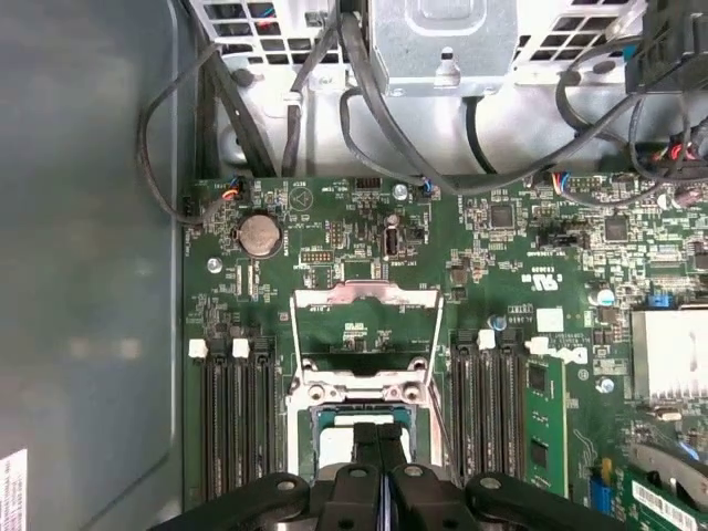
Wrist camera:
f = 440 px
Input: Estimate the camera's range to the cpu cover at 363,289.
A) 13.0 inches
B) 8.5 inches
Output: B
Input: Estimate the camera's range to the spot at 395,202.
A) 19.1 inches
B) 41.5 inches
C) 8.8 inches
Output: C
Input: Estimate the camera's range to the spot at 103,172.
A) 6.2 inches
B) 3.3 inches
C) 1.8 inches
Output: A
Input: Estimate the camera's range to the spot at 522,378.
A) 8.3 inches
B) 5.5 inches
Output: A
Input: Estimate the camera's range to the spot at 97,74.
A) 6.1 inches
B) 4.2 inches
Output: A
